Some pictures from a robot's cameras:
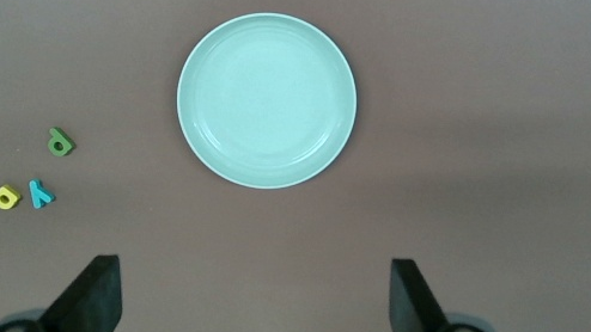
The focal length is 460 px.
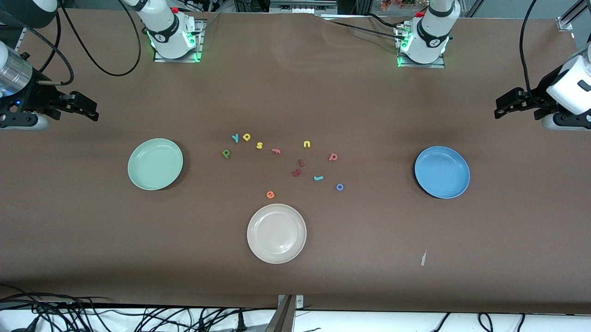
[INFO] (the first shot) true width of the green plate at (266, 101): 0.199 meters.
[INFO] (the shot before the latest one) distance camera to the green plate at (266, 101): 0.530 meters.
